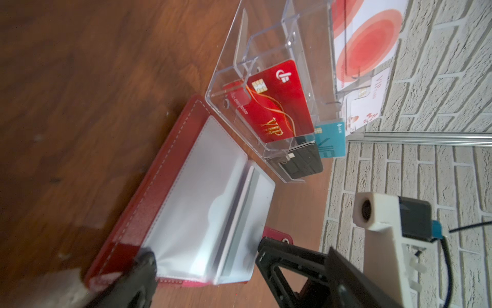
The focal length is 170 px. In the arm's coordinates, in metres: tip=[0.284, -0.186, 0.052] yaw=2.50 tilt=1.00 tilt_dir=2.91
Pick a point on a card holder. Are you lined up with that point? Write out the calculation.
Card holder: at (162, 165)
Going straight down, the gripper lands at: (198, 240)
Error right in the picture ≈ -0.021 m
Error up in the picture ≈ 0.048 m
Picture right, in the arm's axes = (cos(yaw), sin(yaw)) = (cos(2.50), sin(2.50)) = (-0.801, 0.598)
Picture up, in the arm's axes = (-sin(yaw), cos(yaw)) = (-0.598, -0.801)
Move = error right · picture right + error up · picture up = -0.021 · (-0.801, 0.598) + 0.048 · (-0.598, -0.801) = (-0.012, -0.051) m
Goal = tip + move = (0.284, -0.186) + (-0.012, -0.051) = (0.272, -0.237) m
Distance to move = √((-0.012)² + (-0.051)²) = 0.052 m
Lined up (within 0.02 m)? 0.052 ≥ 0.02, so no
